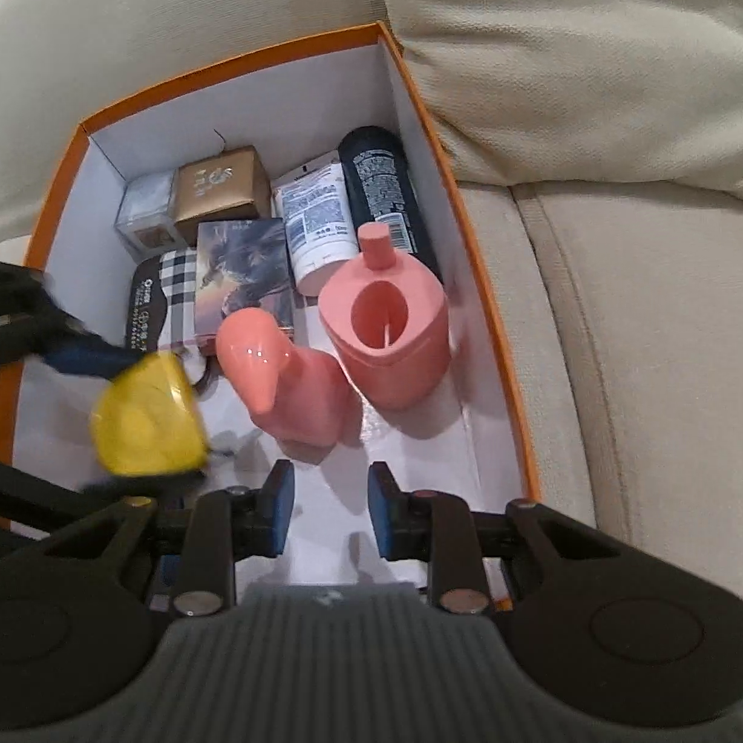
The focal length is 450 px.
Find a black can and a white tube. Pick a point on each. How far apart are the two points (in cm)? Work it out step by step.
Black can: pixel (382, 193), depth ≈ 24.6 cm
White tube: pixel (315, 229), depth ≈ 25.5 cm
Gap in the image plane ≈ 4.4 cm
Depth gap = 25.5 - 24.6 = 0.9 cm
Distance = √(gap in the image plane² + depth gap²) = √(4.4² + 0.9²) = 4.5 cm
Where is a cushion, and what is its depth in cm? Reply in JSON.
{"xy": [612, 65], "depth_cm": 17.8}
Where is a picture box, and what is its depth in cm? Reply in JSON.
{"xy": [243, 271], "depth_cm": 24.6}
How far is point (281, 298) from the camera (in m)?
0.242
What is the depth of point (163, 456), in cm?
16.4
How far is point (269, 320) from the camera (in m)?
0.159
